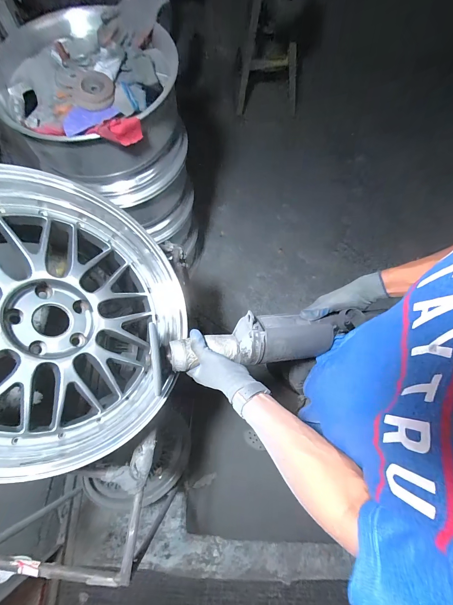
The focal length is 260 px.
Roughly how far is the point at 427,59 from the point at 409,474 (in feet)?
6.152

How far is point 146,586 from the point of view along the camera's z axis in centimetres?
93.0

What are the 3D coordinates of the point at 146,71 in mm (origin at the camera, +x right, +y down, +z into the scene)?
(-216, -594, 757)

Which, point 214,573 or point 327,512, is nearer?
point 327,512

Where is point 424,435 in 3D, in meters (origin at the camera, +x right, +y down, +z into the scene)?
(0.144, 0.100, 0.187)

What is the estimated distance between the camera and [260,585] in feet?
3.135

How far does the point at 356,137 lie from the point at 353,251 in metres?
0.675

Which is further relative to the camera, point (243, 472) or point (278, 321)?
point (243, 472)

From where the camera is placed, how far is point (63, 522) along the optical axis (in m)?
0.933

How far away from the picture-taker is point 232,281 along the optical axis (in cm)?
143.6

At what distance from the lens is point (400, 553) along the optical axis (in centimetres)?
18.0

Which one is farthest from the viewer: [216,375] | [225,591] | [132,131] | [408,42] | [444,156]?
[444,156]

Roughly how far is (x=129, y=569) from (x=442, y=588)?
0.530m

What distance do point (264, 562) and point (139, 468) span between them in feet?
3.052

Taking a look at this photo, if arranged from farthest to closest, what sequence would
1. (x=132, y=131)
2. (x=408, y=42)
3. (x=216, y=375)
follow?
1. (x=408, y=42)
2. (x=132, y=131)
3. (x=216, y=375)

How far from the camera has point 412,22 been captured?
121.7 cm

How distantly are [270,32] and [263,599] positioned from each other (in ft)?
8.461

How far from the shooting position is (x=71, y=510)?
0.956m

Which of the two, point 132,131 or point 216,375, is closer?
point 216,375

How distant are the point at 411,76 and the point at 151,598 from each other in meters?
2.631

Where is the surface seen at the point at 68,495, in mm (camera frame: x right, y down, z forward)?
(-479, 586, 691)

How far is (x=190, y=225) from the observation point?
52.59 inches

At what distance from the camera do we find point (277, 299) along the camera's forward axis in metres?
1.408
